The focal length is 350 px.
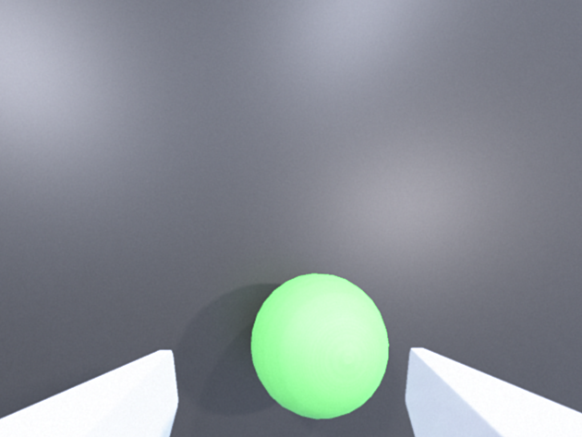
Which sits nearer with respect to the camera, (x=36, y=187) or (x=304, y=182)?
(x=36, y=187)

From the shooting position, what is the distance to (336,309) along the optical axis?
15.1 centimetres

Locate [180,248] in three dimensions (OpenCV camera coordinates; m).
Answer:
(-0.061, 0.016, 0.193)

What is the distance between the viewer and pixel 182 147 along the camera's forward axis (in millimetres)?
200

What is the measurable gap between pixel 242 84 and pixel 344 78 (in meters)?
0.070

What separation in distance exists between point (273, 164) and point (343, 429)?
16.3cm

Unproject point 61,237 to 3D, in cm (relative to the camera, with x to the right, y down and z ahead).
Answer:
(-11.6, 1.0, 17.7)

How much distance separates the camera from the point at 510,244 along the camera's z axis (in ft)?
0.856

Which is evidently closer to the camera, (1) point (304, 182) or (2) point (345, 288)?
(2) point (345, 288)

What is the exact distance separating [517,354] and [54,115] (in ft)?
1.081

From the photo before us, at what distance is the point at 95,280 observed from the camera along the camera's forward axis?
0.179 m

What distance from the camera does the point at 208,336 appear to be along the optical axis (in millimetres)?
192

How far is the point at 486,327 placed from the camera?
246 millimetres

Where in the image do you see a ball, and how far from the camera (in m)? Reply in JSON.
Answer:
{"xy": [320, 345], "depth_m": 0.143}

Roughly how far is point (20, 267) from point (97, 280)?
0.035 meters

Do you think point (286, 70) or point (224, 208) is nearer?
point (224, 208)

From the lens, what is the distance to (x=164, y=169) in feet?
0.641

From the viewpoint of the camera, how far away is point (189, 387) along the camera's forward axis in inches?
7.35
